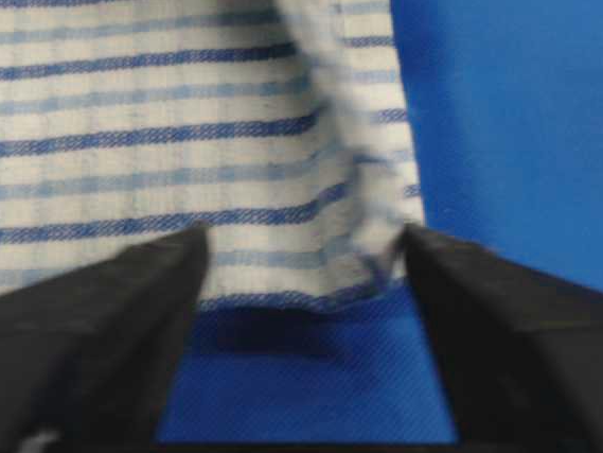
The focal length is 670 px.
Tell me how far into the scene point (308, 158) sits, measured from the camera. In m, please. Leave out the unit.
0.196

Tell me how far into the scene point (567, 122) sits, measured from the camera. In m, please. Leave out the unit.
0.204

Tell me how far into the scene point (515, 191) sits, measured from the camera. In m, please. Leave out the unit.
0.197

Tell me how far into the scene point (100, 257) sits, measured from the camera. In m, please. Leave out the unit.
0.188

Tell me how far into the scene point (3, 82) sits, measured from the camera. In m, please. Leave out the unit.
0.210

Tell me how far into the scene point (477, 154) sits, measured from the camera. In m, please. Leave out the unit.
0.202

